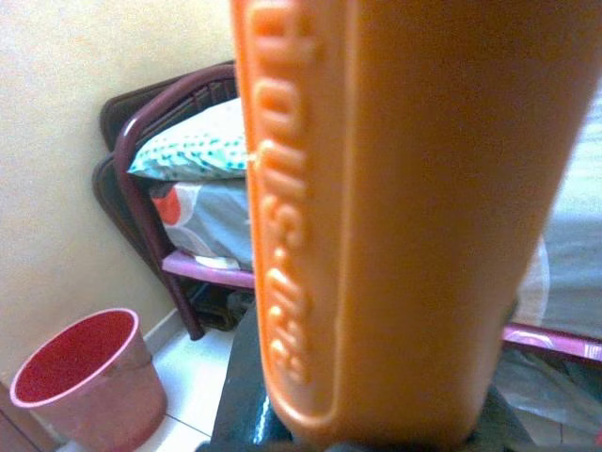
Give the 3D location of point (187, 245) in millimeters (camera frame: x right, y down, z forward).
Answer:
(-321, 51, 1055)

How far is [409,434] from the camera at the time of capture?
6.5cm

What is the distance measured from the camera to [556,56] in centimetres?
4.2

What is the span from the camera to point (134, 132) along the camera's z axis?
1.012 meters

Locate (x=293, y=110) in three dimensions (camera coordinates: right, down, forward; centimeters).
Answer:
(-0.1, -1.5, 4.9)

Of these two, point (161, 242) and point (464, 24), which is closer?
point (464, 24)

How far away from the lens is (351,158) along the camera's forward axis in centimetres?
4.8

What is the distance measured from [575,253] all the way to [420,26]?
0.660 metres

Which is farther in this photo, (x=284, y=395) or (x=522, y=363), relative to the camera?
(x=522, y=363)

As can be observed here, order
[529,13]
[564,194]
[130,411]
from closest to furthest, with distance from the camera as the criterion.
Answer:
1. [529,13]
2. [564,194]
3. [130,411]

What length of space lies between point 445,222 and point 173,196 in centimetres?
100.2

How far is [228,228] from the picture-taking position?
3.033 ft

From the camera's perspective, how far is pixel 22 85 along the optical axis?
891mm

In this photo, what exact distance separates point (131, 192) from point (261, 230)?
1.055 m

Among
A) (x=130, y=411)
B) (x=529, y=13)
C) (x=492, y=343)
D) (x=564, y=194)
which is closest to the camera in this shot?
(x=529, y=13)

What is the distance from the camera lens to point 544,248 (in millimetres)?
585

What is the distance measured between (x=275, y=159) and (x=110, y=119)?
1155 millimetres

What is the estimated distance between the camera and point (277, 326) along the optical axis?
68 millimetres

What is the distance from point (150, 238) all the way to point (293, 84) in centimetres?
112.2

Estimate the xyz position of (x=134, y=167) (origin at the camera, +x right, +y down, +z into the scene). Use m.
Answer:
(-0.438, -0.155, 0.986)

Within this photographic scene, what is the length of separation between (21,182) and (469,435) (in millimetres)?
1107

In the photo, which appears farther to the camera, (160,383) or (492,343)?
(160,383)

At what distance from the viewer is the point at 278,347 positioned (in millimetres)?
69
